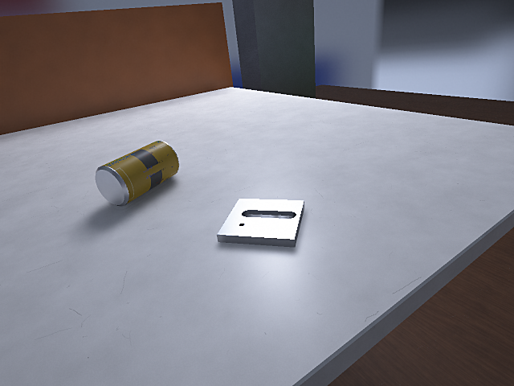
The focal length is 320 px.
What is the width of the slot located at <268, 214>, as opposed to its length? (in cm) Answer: About 2 cm.
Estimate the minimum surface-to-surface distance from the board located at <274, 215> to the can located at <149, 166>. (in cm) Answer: About 15 cm.
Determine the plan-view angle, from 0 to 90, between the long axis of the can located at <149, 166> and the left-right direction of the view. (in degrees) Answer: About 62 degrees.
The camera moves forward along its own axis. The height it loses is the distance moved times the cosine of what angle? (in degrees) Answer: About 63 degrees.
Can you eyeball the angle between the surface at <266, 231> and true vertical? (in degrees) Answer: About 90 degrees.
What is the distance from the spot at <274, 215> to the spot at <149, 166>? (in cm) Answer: About 22 cm.
